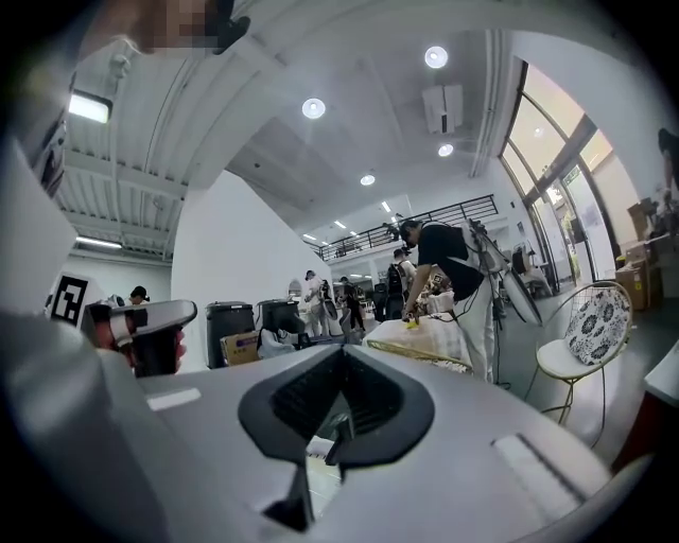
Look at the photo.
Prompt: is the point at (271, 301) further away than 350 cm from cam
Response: no

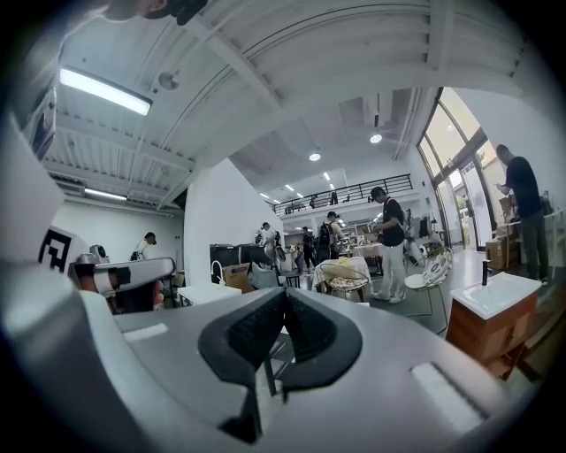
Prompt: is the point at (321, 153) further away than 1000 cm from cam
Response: no

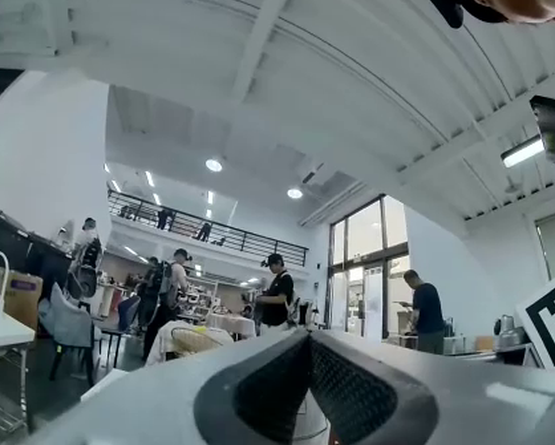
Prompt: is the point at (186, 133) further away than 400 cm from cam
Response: yes

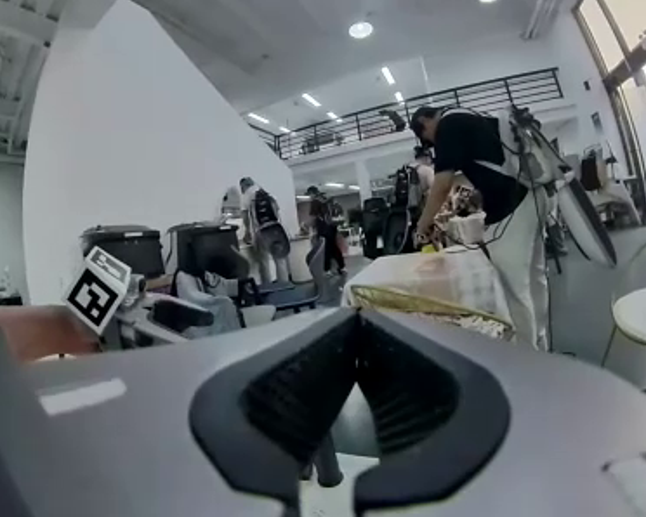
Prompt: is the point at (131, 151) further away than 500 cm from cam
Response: no

